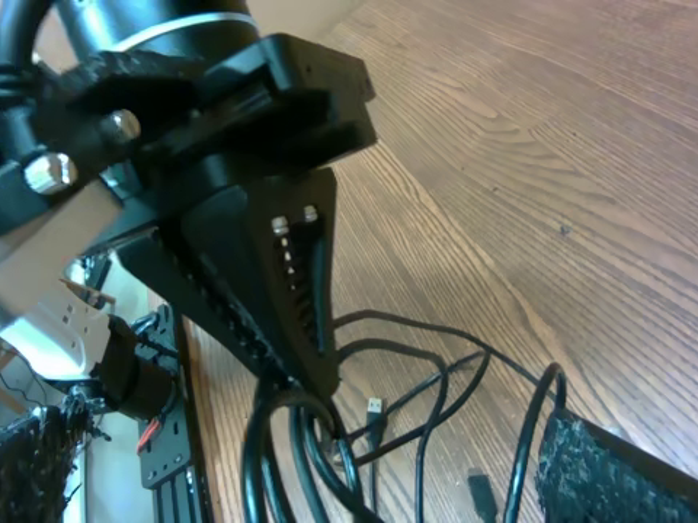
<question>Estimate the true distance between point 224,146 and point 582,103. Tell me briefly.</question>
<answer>About 51 centimeters apart.</answer>
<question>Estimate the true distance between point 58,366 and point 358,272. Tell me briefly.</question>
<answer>About 32 centimeters apart.</answer>
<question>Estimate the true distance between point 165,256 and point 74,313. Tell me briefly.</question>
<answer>About 33 centimeters apart.</answer>
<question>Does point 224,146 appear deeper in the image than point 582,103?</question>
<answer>No.</answer>
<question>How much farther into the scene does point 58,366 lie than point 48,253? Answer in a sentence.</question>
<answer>Point 58,366 is 33 centimeters farther back.</answer>
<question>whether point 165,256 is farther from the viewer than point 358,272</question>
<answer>No.</answer>
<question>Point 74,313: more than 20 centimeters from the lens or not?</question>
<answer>Yes.</answer>
